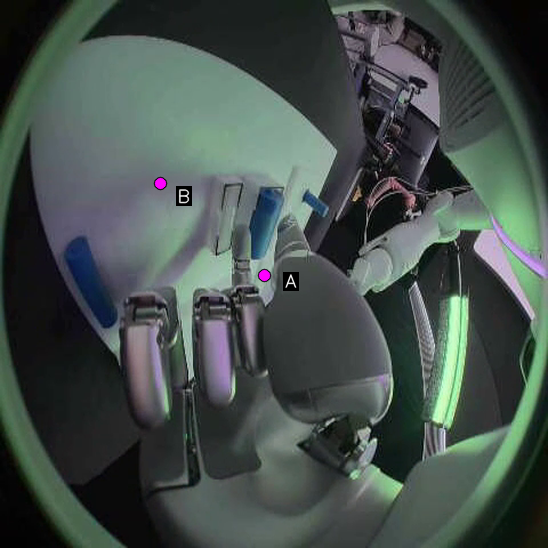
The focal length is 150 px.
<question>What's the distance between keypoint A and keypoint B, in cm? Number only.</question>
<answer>23.6</answer>
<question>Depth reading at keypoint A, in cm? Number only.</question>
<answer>29.7</answer>
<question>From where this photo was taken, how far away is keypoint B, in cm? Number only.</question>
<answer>7.3</answer>
